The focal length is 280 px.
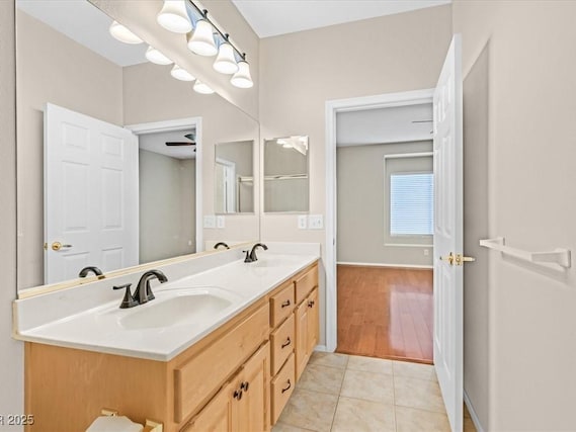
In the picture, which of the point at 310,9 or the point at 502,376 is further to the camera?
the point at 310,9

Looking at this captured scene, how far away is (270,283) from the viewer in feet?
4.58

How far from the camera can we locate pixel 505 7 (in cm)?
114

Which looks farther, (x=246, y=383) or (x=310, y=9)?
(x=310, y=9)

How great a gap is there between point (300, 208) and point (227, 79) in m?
1.12

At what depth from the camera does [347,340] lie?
256 cm

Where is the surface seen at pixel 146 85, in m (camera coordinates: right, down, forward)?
(-0.68, -0.63, 1.41)

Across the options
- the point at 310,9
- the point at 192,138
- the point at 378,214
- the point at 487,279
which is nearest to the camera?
the point at 487,279

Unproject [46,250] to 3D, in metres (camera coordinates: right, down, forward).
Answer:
(-0.80, 0.11, 0.99)

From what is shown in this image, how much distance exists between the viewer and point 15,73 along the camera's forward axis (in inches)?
34.8

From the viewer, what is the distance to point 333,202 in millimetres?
2334

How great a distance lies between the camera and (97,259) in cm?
117

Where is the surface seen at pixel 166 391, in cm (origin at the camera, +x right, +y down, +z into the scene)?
(-31, 45, 75)

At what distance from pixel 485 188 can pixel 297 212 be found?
4.51 feet

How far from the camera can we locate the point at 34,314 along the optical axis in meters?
0.90

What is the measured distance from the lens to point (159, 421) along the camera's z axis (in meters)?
0.74

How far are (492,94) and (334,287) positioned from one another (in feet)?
5.51

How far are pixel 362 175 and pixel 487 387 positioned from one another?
4.75m

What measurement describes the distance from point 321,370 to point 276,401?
2.49 feet

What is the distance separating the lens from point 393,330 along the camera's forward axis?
2.77 meters

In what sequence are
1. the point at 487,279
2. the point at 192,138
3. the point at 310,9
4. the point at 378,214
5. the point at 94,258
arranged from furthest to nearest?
the point at 378,214 > the point at 310,9 > the point at 192,138 > the point at 487,279 > the point at 94,258

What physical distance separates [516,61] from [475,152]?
544 mm

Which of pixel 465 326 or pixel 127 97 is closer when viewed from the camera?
pixel 127 97
